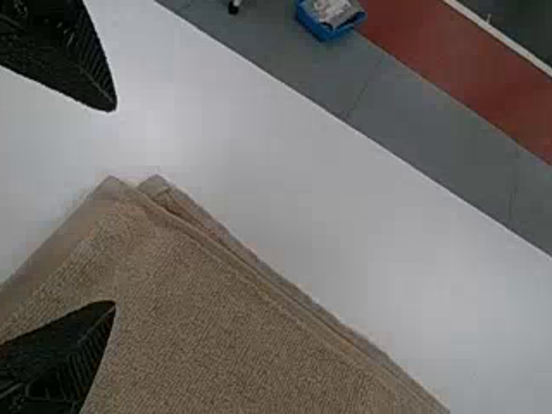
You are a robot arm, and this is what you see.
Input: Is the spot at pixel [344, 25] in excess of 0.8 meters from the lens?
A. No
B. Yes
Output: B.
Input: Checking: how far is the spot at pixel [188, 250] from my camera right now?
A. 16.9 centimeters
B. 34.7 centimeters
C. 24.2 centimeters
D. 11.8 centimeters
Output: C.
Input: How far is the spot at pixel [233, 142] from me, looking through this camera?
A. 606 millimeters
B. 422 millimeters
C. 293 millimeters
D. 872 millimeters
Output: C.
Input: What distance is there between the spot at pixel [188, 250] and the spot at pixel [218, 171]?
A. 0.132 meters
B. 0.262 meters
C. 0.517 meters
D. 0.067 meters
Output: D.
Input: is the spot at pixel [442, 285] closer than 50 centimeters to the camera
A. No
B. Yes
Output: B.
